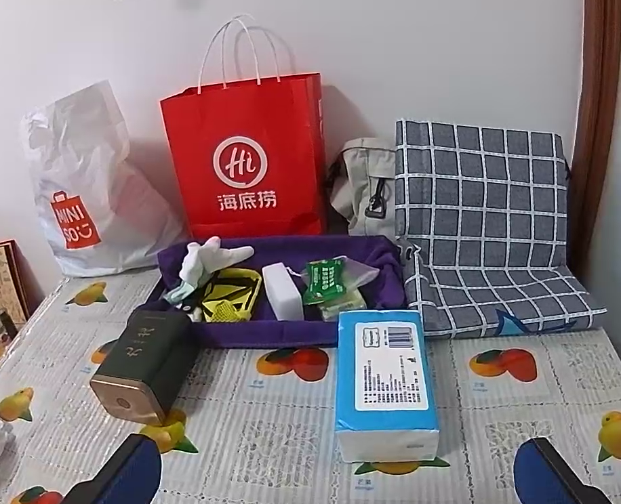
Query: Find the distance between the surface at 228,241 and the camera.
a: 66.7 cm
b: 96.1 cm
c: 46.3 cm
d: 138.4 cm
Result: a
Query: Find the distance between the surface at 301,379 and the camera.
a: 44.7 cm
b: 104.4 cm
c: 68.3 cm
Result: a
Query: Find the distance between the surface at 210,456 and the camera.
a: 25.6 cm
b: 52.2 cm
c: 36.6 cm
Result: c
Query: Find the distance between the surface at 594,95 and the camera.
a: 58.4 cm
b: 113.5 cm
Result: a
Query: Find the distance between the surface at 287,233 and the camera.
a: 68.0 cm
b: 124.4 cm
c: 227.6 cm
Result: a
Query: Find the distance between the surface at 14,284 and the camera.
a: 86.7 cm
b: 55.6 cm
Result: a
